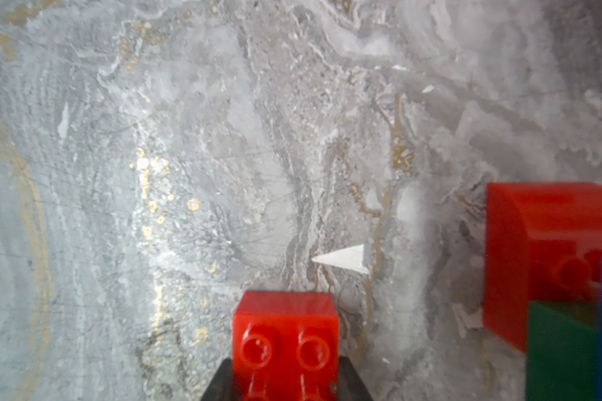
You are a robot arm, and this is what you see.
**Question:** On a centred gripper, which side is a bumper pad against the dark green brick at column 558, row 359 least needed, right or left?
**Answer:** left

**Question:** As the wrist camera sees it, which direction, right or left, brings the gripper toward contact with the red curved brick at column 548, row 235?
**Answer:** right

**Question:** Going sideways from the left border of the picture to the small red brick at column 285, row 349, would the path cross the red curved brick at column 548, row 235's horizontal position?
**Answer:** no

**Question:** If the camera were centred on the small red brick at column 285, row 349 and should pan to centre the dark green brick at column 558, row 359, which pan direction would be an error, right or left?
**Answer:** left

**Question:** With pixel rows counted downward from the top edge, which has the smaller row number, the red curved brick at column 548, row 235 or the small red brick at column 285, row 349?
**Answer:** the red curved brick

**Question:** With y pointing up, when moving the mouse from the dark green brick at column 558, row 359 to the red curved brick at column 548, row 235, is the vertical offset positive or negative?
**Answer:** positive

